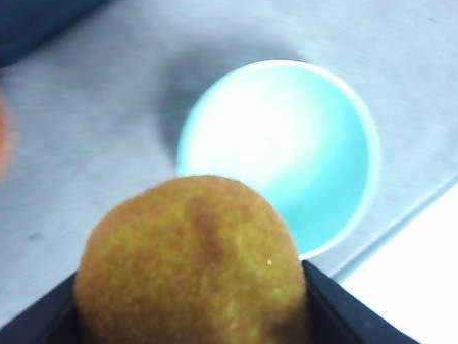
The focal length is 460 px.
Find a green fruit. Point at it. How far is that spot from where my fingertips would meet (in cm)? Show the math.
Where the fingertips would meet: pixel (202, 276), depth ≈ 12.3 cm
Green fruit: pixel (192, 297), depth ≈ 8.8 cm
Ahead = object depth − fingertip depth = 8.8 − 12.3 = -3.5 cm
Right of the fingertips ≈ -0.2 cm
Down from the fingertips ≈ -0.4 cm
Straight-line distance = √(ahead² + right² + down²) = √((-3.5)² + (-0.2)² + (-0.4)²) = 3.5 cm
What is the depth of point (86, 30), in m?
0.311
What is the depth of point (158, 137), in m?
0.319
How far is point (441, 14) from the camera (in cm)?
34.8
